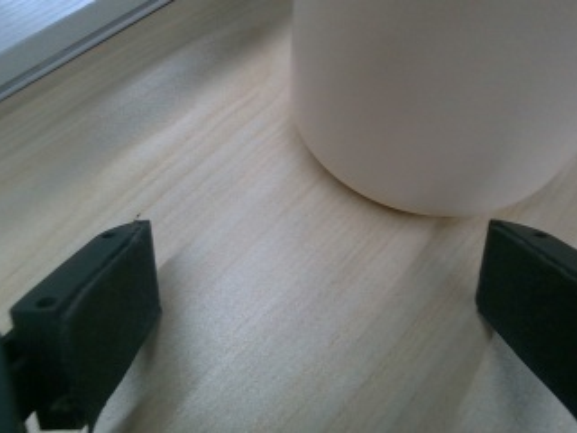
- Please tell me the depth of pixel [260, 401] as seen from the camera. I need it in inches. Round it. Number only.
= 4
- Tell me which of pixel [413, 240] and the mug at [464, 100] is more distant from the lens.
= pixel [413, 240]
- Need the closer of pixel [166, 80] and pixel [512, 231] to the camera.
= pixel [512, 231]
